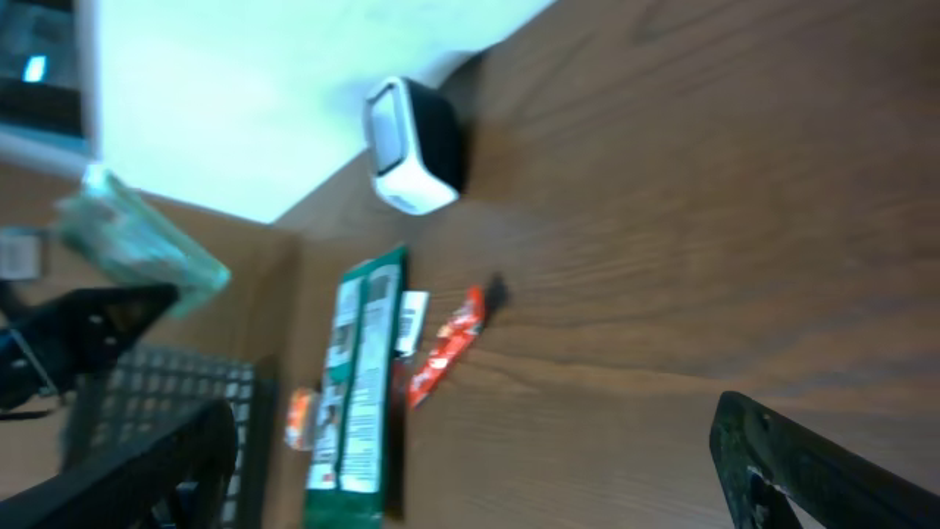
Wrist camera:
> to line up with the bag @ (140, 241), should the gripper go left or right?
Left
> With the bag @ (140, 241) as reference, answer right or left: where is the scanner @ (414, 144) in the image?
Right
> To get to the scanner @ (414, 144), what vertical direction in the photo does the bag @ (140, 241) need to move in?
Up
